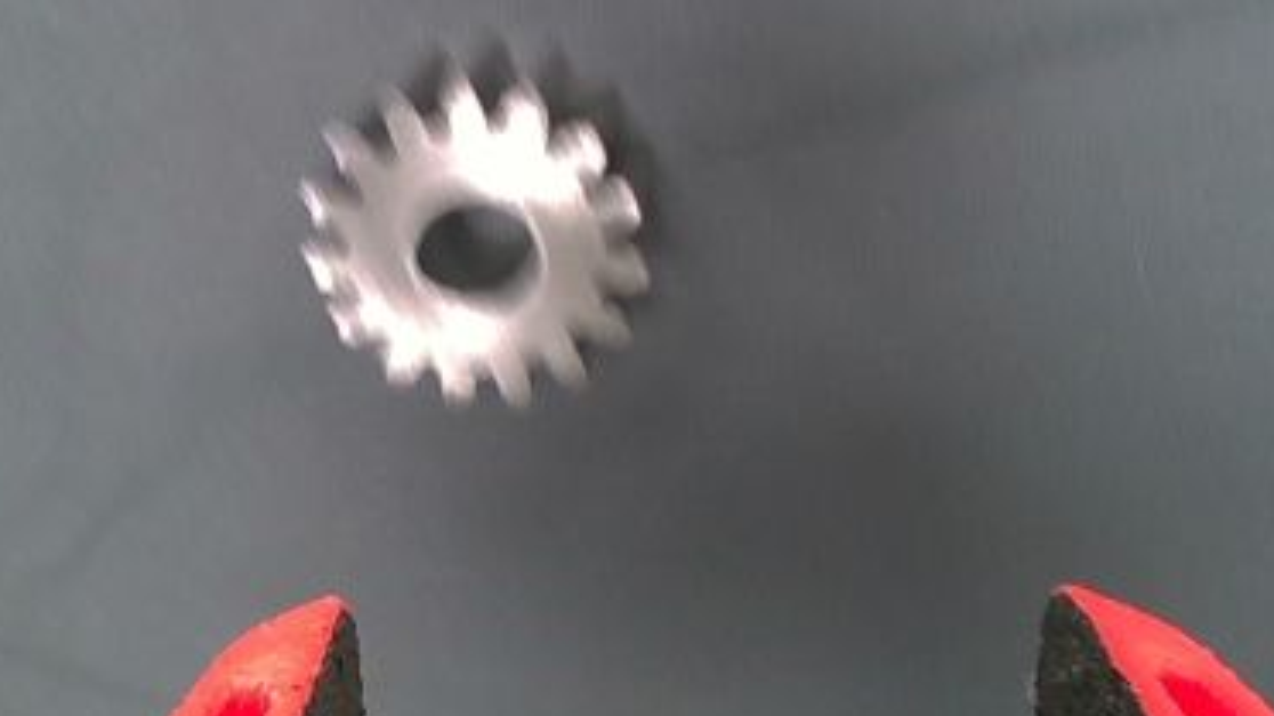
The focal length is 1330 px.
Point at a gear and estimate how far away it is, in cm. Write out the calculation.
Location: (515, 179)
Edges: (476, 94), (476, 381)
Size in the image = 381 − 94 = 287 px
Actual size ≈ 3.7 cm
Depth = focal length × actual size / size in the image = 1330 × 3.7 / 287 = 17.1 cm
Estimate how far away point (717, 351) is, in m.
0.191
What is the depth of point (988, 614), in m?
0.207
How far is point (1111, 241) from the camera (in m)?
0.179
